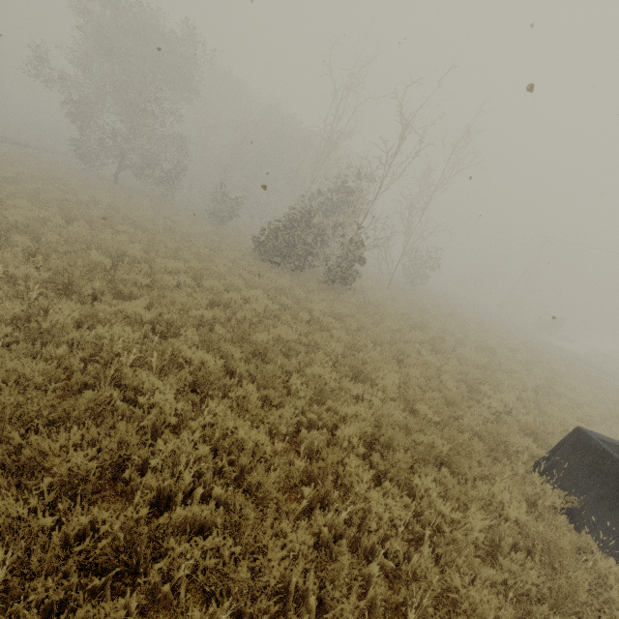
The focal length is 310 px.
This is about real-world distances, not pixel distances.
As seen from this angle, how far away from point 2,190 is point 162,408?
567 inches

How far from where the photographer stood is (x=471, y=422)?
746 centimetres

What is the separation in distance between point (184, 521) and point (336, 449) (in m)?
2.48

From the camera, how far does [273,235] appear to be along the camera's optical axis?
16.5 meters

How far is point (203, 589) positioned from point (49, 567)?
128cm

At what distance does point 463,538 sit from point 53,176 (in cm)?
2510

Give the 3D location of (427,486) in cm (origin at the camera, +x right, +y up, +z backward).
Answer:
(171, -257, -450)

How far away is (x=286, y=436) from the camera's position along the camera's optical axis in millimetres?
4656

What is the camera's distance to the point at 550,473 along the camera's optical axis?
6.00 metres

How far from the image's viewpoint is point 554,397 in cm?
1187

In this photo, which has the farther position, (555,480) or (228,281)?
(228,281)

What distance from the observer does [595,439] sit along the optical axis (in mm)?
5625

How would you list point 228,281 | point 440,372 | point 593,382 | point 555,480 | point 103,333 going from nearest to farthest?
point 103,333 → point 555,480 → point 440,372 → point 228,281 → point 593,382

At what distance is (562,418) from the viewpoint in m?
9.42

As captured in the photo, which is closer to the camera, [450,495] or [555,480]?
[450,495]

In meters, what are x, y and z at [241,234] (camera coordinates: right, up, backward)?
(-5.03, 5.53, -22.84)

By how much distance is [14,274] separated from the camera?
6.20 meters

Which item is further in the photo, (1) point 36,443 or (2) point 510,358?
(2) point 510,358

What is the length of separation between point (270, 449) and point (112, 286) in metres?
5.97

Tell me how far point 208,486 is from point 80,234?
9.43m

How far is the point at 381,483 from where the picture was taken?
16.2 ft

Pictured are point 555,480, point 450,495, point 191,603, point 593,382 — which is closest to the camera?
point 191,603
